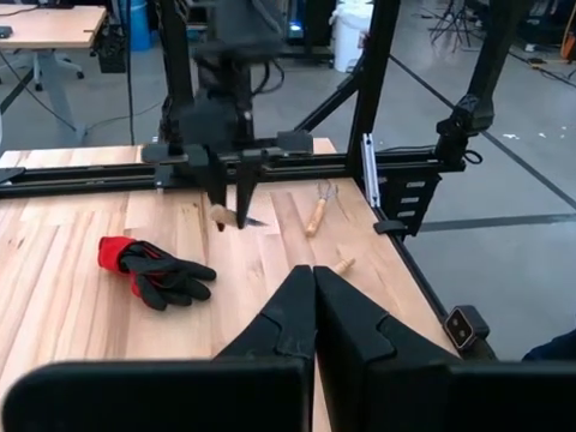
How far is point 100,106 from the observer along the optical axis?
294.7 cm

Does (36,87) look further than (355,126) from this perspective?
Yes

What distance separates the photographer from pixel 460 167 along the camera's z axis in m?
0.94

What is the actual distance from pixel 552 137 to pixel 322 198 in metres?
3.25

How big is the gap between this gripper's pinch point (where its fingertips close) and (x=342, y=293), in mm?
24

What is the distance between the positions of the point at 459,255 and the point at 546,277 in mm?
411

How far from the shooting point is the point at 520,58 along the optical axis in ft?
16.15

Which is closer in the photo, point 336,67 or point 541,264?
point 541,264

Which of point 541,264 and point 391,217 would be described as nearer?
point 391,217

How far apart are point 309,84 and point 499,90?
1.98m

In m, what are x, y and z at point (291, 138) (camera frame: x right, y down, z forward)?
(0.003, -0.077, 0.389)

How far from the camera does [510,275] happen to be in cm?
189.1

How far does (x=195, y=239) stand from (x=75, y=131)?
7.351 feet

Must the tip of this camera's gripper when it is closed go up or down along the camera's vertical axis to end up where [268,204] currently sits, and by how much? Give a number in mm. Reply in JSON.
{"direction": "up", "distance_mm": 43}

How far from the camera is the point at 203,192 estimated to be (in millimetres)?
790

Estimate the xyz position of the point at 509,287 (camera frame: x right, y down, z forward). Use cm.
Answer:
(103.6, 33.5, 183.0)

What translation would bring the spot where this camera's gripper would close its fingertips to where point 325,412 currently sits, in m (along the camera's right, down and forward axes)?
(0.038, 0.215, 0.353)

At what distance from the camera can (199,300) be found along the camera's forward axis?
57.5 centimetres

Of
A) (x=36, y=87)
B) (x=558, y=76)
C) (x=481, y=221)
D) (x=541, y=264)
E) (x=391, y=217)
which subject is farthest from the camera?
(x=558, y=76)

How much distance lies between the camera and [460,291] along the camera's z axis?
70.17 inches

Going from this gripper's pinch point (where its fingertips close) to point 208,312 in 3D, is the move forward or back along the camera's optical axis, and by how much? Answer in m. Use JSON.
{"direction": "forward", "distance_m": 0.451}

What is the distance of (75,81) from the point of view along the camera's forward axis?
328.8 centimetres

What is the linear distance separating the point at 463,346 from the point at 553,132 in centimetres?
352.8

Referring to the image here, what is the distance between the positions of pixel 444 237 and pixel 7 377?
2.01 metres

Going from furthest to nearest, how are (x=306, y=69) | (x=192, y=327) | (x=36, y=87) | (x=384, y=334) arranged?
(x=306, y=69) > (x=36, y=87) > (x=192, y=327) > (x=384, y=334)

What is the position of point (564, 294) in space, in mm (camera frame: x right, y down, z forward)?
(1286, 366, 1820)

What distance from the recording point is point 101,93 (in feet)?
10.31
